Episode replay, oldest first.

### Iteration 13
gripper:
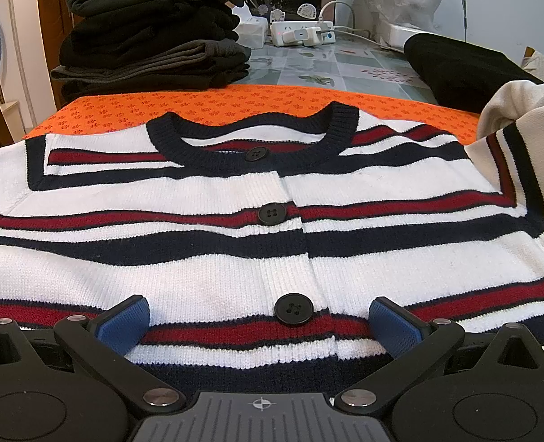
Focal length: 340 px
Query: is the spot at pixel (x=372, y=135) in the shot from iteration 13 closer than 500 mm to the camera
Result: yes

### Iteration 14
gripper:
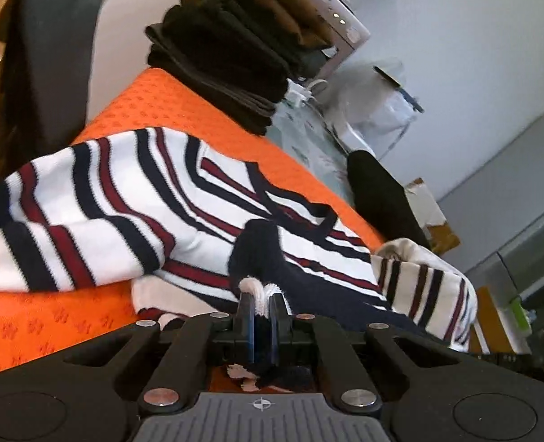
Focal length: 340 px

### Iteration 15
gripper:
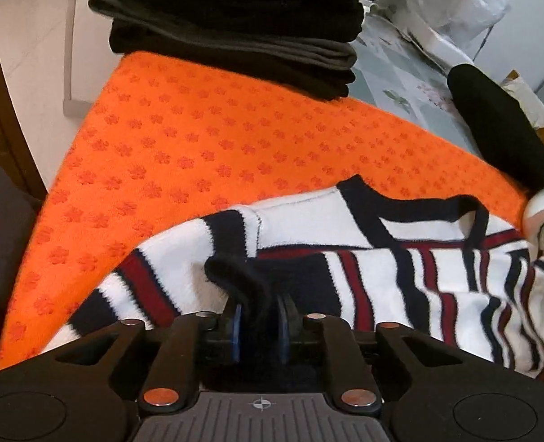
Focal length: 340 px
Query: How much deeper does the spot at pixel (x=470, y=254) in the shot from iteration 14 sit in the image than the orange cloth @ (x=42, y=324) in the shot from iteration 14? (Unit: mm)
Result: 1260 mm

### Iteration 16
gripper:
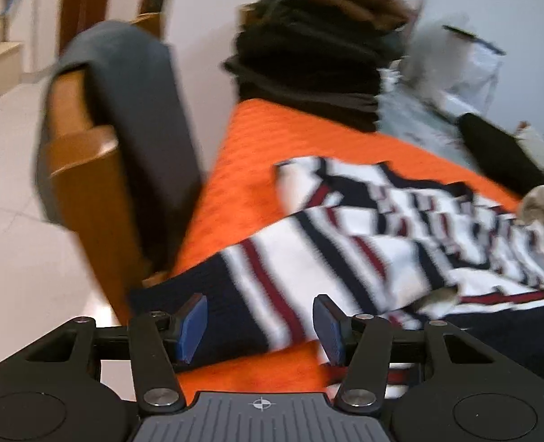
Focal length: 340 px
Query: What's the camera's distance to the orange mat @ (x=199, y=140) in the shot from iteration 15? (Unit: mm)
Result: 246 mm
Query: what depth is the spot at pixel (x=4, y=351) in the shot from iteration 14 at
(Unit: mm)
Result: 141 mm
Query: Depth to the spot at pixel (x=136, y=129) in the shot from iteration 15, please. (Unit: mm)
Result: 228 mm
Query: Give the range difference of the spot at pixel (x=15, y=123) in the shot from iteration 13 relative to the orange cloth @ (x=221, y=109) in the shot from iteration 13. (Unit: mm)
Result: 1616 mm
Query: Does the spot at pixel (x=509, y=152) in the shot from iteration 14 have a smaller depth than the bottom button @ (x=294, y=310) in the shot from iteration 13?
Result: no
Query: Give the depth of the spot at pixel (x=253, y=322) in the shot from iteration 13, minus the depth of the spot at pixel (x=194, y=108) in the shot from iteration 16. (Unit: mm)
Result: -1175 mm
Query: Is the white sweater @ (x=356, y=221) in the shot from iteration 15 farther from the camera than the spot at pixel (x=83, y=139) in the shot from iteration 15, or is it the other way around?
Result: the white sweater @ (x=356, y=221) in the shot from iteration 15
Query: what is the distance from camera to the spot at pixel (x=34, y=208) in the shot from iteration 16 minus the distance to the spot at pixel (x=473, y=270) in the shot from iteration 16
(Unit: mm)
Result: 808 mm
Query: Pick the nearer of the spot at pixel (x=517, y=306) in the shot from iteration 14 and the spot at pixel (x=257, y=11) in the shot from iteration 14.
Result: the spot at pixel (x=257, y=11) in the shot from iteration 14
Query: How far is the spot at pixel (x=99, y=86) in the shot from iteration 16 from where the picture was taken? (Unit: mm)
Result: 232 mm
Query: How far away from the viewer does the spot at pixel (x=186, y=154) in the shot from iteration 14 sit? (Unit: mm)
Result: 380 mm
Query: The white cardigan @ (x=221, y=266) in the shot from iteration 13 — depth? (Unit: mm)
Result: 168 mm
